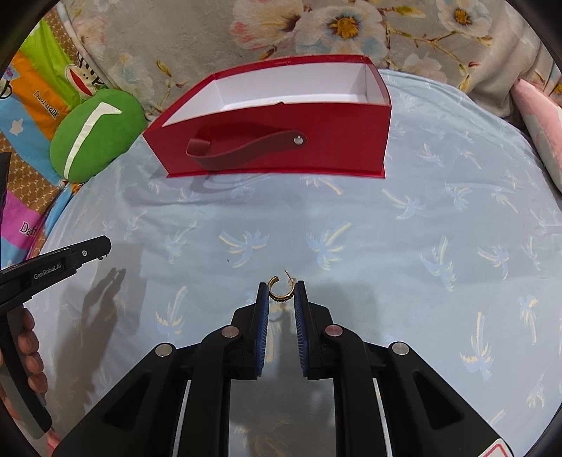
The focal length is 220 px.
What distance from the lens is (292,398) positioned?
0.390 ft

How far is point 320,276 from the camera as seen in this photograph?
17.3 cm

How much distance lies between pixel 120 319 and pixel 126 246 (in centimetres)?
10.4

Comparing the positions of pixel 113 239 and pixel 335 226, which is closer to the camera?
pixel 335 226

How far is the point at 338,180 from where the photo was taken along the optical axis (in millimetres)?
239

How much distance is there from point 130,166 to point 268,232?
41.9 centimetres

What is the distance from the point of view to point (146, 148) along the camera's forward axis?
428 mm

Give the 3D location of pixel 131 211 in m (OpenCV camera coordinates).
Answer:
(-0.240, -0.040, 0.284)

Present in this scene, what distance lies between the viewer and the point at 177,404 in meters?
0.048

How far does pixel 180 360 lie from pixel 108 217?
14.40 inches

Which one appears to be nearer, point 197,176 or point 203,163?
point 203,163

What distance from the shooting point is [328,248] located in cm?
18.7

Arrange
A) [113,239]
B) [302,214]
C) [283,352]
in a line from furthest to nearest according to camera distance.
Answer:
[113,239] > [302,214] > [283,352]

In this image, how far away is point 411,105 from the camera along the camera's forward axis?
31.5cm

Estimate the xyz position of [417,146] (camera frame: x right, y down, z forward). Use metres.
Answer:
(0.202, -0.135, 0.261)

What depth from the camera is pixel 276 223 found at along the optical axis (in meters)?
0.215

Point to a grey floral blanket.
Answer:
[196, 39]

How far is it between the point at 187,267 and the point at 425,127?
16.84 inches

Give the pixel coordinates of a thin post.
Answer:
[287, 274]
